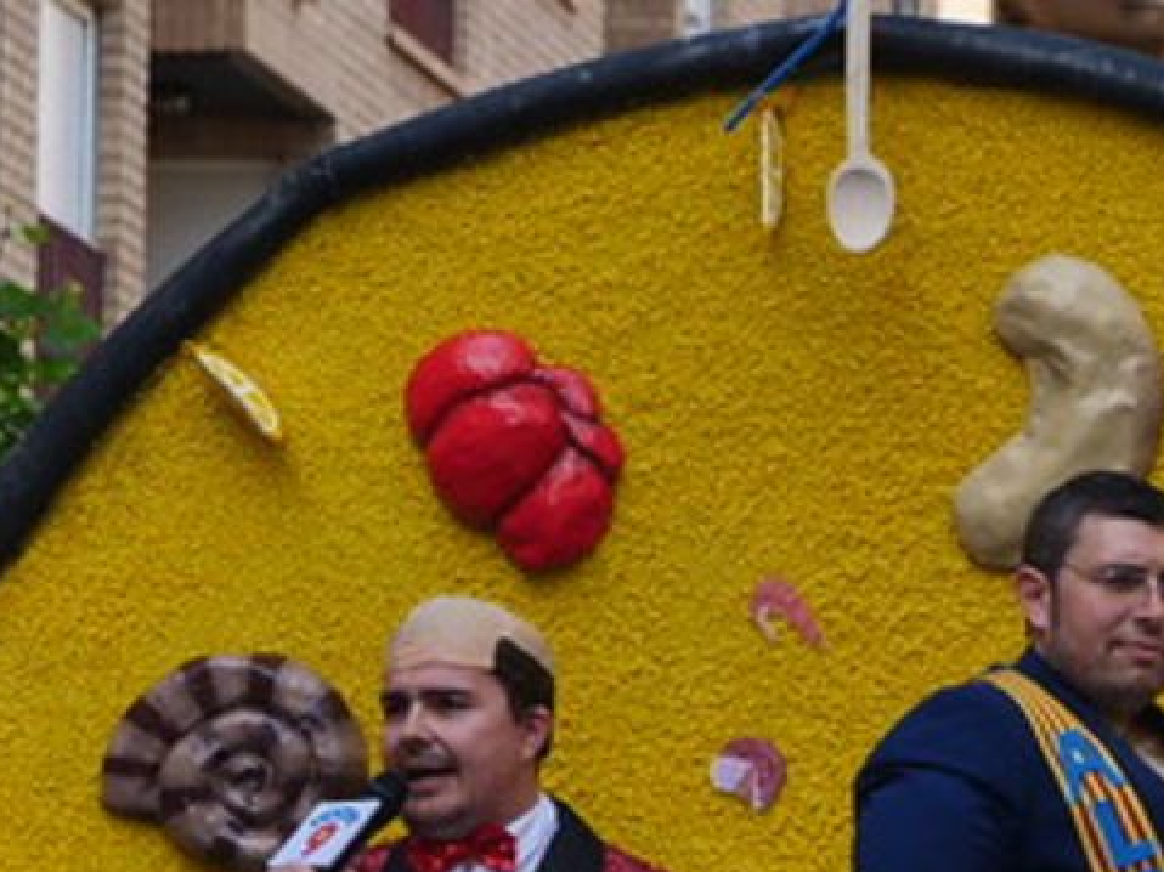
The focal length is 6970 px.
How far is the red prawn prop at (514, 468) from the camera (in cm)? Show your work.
Edge pixels: (517, 336), (517, 569)
Actual size ≈ 23.8 cm
Size in the image = 569 − 336 = 233 px
Distance from the camera = focal length × actual size / size in the image = 6970 × 23.8 / 233 = 712.0 cm
